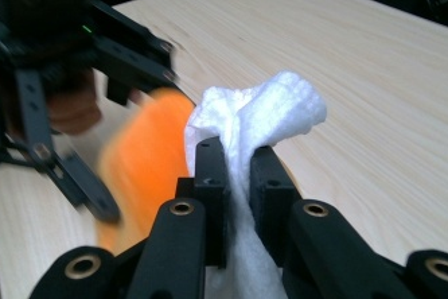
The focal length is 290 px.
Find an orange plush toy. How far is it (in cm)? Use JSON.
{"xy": [141, 167], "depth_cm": 10.7}
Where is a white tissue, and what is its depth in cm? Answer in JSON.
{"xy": [256, 116], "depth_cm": 9.6}
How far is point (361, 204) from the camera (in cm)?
23.2
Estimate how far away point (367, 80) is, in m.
0.34
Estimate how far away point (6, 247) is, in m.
0.22
